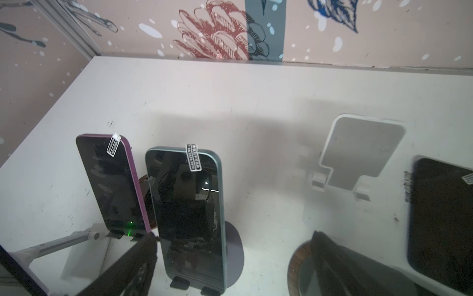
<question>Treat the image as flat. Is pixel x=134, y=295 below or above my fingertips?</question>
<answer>below</answer>
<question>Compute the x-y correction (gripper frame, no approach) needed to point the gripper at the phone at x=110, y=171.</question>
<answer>left 0.158 m / down 0.032 m</answer>
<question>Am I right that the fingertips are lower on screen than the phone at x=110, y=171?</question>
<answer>yes</answer>
